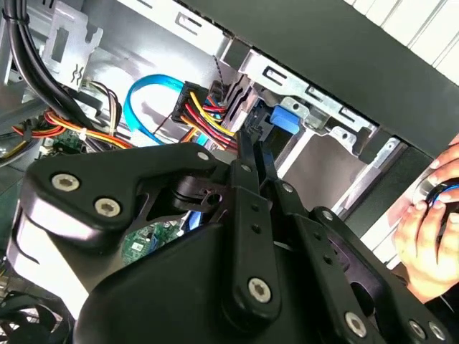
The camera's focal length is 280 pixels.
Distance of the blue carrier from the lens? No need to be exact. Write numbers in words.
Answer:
Sixteen centimetres.
